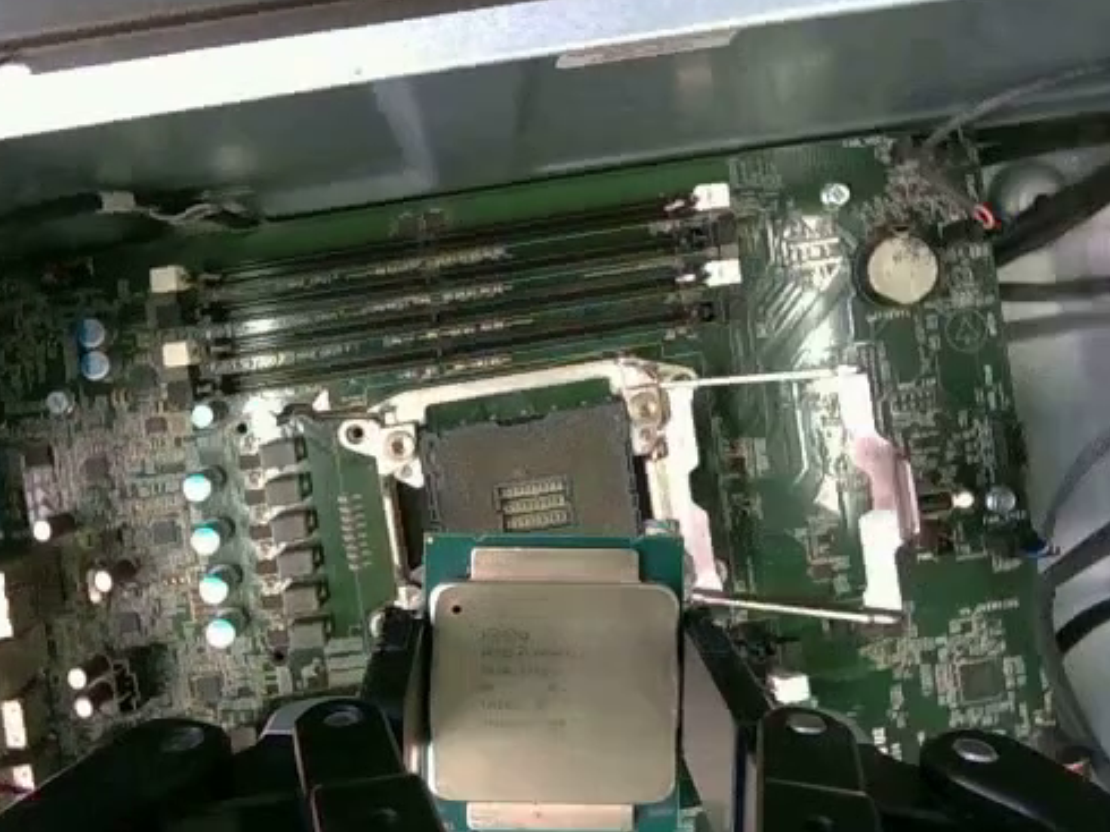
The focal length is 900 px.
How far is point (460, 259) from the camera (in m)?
0.26
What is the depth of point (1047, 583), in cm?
24.1
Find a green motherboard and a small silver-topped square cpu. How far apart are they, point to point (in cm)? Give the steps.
Green motherboard: pixel (166, 397), depth ≈ 25.8 cm
Small silver-topped square cpu: pixel (553, 674), depth ≈ 14.9 cm
Difference in the image plane ≈ 11.3 cm
Depth difference = 25.8 - 14.9 = 10.9 cm
Distance = √(difference in the image plane² + depth difference²) = √(11.3² + 10.9²) = 15.7 cm
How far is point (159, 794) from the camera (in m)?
0.09
